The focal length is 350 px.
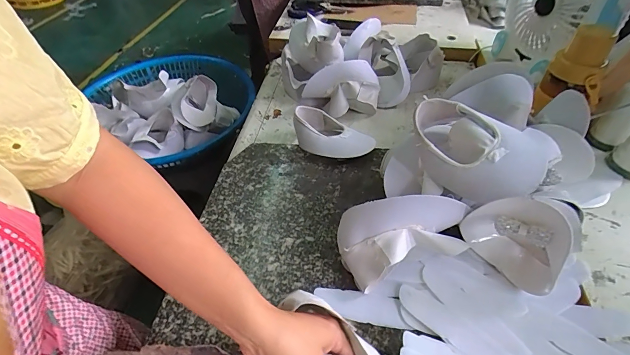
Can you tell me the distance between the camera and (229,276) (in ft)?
0.934

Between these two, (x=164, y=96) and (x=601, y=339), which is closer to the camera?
(x=601, y=339)

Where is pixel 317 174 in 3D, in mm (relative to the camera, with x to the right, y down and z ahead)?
(4, -5, 586)

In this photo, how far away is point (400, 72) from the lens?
2.476 ft

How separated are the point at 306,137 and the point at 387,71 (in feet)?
1.070

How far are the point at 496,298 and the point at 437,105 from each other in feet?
0.809

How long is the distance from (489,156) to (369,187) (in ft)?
0.647

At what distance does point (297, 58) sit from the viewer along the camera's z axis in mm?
781

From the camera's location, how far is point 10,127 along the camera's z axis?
8.25 inches

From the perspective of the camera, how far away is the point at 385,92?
2.475ft

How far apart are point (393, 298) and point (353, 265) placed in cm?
6.2

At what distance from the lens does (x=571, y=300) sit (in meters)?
0.422

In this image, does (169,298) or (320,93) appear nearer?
(169,298)

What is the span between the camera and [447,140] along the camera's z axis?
479 millimetres

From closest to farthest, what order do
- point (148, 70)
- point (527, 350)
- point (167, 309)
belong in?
1. point (527, 350)
2. point (167, 309)
3. point (148, 70)

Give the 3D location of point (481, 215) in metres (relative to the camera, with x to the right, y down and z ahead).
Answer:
(0.197, 0.044, 0.415)

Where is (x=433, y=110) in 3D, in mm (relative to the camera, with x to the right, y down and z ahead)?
(157, -89, 463)

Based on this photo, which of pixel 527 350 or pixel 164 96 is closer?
pixel 527 350

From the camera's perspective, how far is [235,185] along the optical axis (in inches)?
22.61

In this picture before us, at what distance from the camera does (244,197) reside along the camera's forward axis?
0.555m

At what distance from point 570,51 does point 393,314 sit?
20.54 inches

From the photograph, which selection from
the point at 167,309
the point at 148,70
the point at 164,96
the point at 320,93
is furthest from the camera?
the point at 148,70

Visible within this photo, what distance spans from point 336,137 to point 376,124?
143 millimetres
